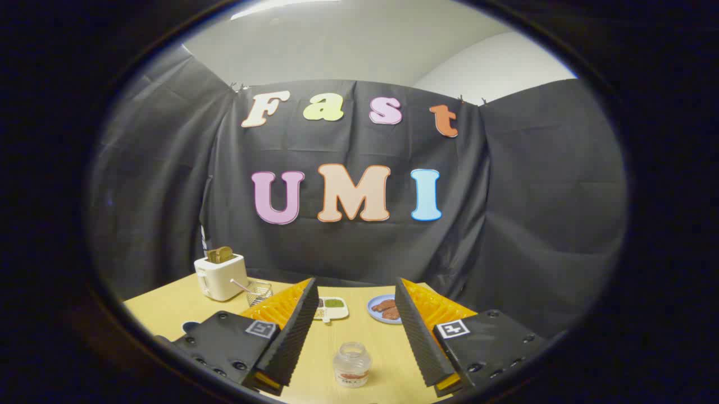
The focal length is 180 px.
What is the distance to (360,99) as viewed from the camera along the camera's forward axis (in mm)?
901

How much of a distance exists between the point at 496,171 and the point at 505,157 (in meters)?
0.114

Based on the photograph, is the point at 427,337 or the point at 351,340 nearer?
the point at 427,337

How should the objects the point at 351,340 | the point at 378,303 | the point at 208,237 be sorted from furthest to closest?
the point at 208,237 > the point at 378,303 > the point at 351,340

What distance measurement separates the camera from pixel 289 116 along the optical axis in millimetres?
897

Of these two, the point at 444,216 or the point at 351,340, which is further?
the point at 444,216

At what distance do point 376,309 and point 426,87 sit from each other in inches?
63.12

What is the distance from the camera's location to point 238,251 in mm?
875

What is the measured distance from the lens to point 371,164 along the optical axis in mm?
892

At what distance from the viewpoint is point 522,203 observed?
0.661 m

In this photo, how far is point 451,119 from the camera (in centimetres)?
91.3

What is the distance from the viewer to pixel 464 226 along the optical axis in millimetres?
889

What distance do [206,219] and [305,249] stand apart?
28.30 inches

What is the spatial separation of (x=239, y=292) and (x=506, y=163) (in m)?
1.474

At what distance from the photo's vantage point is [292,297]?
0.106 meters

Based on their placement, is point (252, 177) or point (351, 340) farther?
point (252, 177)

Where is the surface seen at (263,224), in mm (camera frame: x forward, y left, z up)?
(888, 544, -92)

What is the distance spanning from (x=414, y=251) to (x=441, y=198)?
0.341 m

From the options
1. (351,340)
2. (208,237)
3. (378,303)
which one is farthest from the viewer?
(208,237)

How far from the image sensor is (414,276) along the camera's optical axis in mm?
866

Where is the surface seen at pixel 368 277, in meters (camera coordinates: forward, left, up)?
(0.883, -0.018, -0.400)

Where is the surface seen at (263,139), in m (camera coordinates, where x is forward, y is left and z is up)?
(0.896, 0.597, 0.468)

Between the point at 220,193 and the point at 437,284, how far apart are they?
1.414 meters
